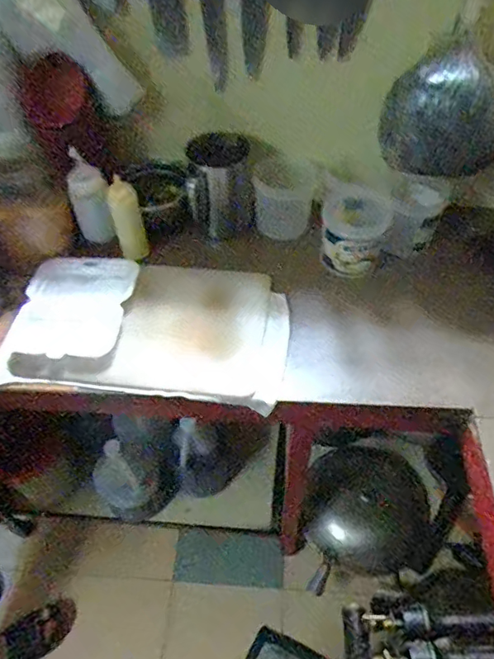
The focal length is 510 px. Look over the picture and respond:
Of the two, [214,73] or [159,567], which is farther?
[159,567]

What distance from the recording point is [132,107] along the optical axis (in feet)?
2.483

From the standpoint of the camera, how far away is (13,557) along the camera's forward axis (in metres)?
1.336

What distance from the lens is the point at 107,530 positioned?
129.4 cm

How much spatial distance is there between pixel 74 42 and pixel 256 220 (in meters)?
0.461

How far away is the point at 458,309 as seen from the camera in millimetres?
839

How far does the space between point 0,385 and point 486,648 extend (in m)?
0.715

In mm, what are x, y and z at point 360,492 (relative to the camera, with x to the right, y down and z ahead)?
(282, 405, 1264)

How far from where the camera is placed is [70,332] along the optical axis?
902mm

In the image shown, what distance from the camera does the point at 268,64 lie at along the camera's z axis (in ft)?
2.741

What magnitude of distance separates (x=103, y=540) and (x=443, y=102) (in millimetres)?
1223

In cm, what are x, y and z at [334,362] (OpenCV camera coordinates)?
(13.8, 5.1, 79.8)

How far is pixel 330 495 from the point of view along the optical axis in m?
1.272

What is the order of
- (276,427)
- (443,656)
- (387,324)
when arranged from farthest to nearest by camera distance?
(276,427), (387,324), (443,656)

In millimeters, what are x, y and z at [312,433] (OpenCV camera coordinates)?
(162, 257, 1253)

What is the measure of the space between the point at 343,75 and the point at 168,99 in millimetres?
312

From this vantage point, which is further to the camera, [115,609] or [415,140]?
[115,609]

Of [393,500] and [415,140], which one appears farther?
[393,500]

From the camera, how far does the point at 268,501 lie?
4.191 feet

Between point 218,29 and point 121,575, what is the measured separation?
4.134 ft

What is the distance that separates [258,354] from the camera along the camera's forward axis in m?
0.809

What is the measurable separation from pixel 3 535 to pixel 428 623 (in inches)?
45.62

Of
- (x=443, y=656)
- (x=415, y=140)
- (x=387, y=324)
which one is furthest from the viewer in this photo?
(x=387, y=324)
